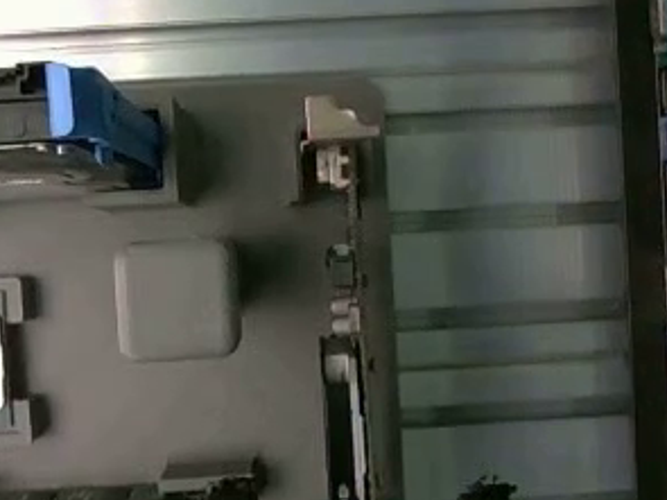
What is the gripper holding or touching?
Nothing that can be seen.
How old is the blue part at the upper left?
The photo can't show how old the blue part is.
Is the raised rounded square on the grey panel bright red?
No, the raised rounded square is grey.
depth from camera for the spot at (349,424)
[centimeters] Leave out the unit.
28
